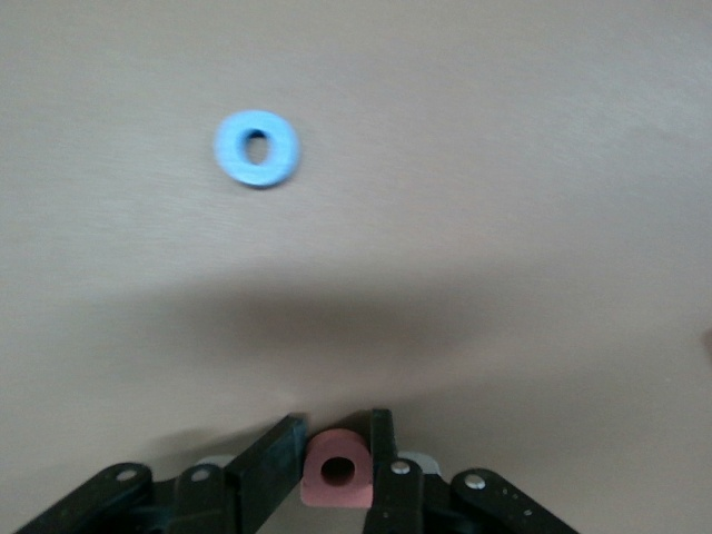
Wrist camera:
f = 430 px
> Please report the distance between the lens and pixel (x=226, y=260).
Its depth is about 15cm.
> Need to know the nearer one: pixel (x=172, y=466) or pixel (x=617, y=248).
Pixel (x=172, y=466) is nearer the lens.
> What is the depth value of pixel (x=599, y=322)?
17cm.
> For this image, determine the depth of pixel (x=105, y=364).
Maybe 14cm.
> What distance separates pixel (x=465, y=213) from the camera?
It's about 16cm away.
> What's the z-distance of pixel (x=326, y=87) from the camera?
I'd estimate 15cm.
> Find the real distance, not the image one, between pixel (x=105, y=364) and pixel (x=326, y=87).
Approximately 12cm.
